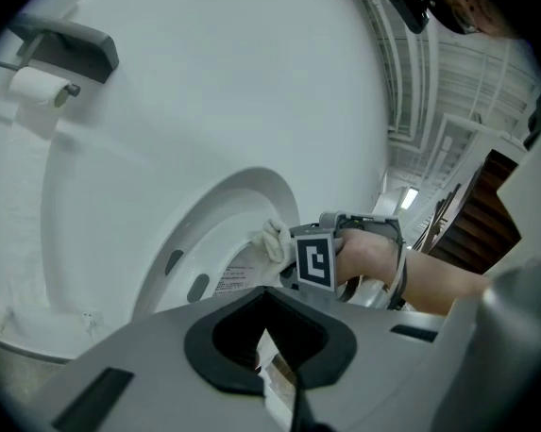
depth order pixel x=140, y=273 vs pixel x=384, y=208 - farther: Pixel x=384, y=208
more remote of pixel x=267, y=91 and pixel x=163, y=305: Pixel x=267, y=91
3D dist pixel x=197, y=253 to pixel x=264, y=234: 9 cm
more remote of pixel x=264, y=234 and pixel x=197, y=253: Pixel x=264, y=234
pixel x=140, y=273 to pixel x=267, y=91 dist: 42 cm
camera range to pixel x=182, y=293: 13 cm
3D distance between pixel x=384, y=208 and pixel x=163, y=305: 312 cm
